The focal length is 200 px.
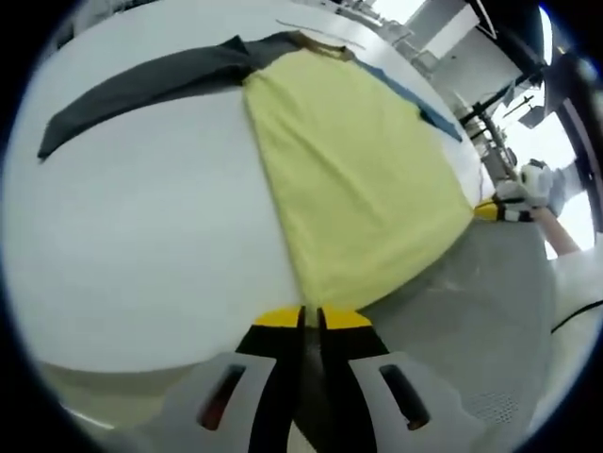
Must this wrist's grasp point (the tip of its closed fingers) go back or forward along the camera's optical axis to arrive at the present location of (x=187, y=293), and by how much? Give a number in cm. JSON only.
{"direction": "back", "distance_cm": 2.1}

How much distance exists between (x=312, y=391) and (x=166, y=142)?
0.226 m

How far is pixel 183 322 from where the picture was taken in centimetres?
9.6

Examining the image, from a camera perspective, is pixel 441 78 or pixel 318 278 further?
pixel 441 78

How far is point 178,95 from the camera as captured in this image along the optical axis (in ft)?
0.466

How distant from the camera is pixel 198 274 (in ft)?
0.363

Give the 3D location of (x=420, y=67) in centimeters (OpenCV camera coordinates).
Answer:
(192.6, -265.5, 228.1)

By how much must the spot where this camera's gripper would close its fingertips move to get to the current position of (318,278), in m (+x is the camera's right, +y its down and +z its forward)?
(0.009, -0.009, 0.016)

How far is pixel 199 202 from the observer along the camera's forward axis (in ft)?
0.410

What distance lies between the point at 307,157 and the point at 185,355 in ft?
0.603

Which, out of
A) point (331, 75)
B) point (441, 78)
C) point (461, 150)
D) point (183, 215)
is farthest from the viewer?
point (441, 78)

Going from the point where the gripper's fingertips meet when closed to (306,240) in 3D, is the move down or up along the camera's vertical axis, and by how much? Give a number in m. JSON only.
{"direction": "up", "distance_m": 0.036}

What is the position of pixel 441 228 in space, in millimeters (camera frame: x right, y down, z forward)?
(181, 11, 231)

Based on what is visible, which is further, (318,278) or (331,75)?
(331,75)

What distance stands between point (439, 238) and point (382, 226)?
0.363 feet

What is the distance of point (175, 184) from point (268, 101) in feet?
0.410

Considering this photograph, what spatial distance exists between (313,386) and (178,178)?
0.600 ft

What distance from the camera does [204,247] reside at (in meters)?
0.118

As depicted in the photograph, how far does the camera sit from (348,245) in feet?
0.525

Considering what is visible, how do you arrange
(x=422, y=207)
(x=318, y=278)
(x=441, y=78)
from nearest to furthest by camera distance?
(x=318, y=278), (x=422, y=207), (x=441, y=78)

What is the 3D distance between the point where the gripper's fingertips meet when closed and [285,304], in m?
0.015

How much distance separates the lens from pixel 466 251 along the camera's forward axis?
0.257 m

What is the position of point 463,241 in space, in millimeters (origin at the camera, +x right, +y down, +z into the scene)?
(257, 34, 261)

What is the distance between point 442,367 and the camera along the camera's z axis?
0.161m

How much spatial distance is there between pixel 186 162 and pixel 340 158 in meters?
0.141

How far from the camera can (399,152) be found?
244mm

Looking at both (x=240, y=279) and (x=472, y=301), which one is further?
(x=472, y=301)
